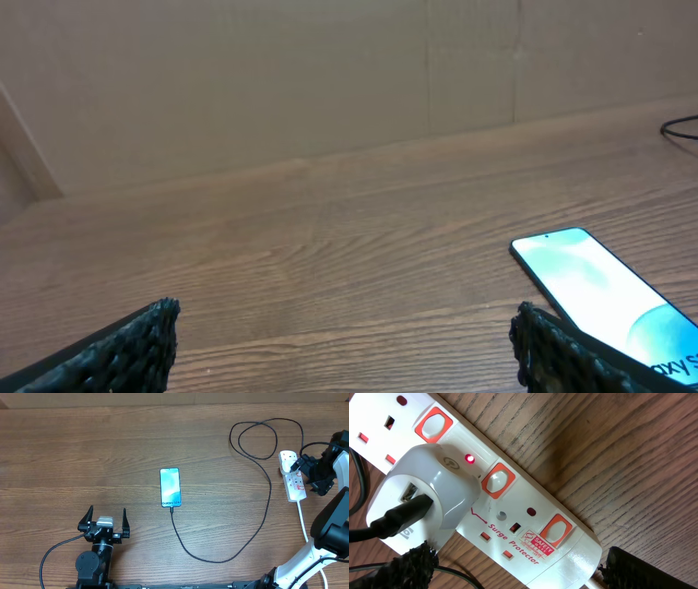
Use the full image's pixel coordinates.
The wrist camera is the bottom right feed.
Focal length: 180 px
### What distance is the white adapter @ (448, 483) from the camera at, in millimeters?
About 87 mm.

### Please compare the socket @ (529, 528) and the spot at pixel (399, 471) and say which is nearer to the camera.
Going with the spot at pixel (399, 471).

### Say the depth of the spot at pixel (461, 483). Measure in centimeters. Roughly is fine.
Looks like 9 cm.

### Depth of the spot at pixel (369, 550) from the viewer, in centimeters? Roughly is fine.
Maybe 19 cm.

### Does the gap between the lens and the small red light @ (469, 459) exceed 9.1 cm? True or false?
True

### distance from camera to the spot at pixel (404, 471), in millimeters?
It's roughly 86 mm from the lens.

